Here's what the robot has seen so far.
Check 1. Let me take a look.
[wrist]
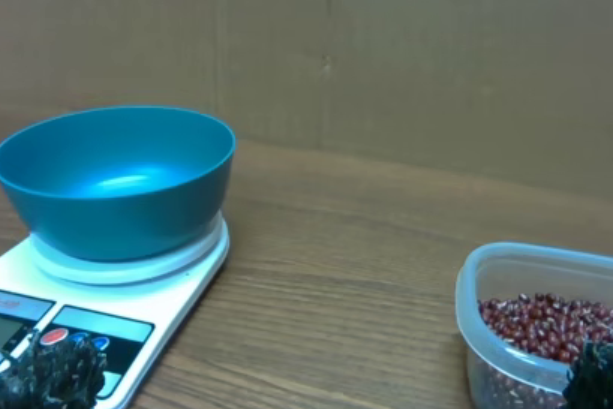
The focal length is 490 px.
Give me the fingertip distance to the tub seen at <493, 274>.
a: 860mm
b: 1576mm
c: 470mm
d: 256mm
d
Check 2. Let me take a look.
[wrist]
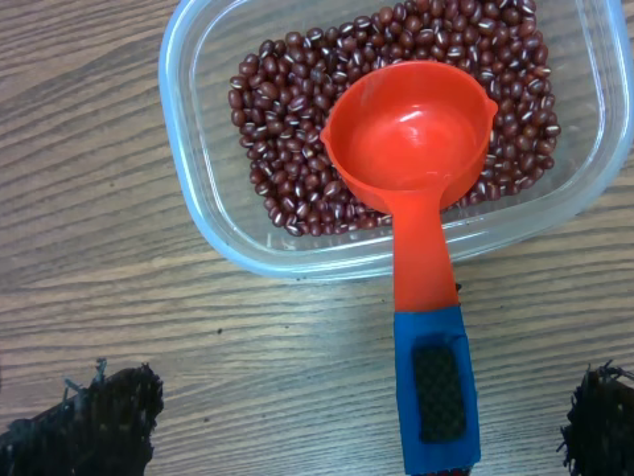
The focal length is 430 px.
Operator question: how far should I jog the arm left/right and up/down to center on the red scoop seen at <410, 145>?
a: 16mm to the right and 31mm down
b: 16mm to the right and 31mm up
b
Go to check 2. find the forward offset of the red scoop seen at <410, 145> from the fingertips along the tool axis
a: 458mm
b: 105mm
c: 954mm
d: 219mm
b
